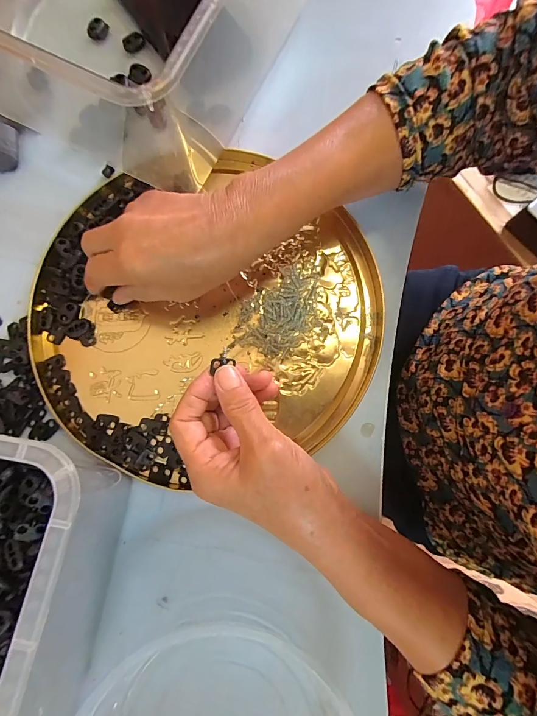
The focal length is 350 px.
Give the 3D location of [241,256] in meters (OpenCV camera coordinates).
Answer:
(-0.019, -0.072, 0.245)

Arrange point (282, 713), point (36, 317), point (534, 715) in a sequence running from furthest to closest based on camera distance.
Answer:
point (36, 317) → point (282, 713) → point (534, 715)

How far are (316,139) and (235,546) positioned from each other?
0.316 m

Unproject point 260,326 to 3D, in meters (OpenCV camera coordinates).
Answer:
(-0.007, -0.027, 0.302)

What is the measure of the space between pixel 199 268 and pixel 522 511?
0.865 feet

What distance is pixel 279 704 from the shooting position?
0.822 ft

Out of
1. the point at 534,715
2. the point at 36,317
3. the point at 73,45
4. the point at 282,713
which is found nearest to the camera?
the point at 534,715

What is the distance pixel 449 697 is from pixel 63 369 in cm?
36.4

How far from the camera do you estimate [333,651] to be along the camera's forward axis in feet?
0.871

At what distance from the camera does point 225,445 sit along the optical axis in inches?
9.12

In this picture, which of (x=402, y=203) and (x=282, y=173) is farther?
(x=402, y=203)

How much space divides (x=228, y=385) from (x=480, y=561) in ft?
1.089

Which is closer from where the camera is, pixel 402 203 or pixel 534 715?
pixel 534 715

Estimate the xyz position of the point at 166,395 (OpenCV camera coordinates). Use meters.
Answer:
(-0.088, 0.032, 0.297)

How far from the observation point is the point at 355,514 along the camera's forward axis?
23.0cm

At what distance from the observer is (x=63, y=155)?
333mm

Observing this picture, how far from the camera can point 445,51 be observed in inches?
9.14

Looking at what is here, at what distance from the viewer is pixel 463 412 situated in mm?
298

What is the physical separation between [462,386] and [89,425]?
0.325m

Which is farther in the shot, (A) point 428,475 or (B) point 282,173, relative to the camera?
(A) point 428,475

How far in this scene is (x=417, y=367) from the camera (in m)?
0.376

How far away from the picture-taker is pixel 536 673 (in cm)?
21.7

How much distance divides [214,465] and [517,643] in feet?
0.771
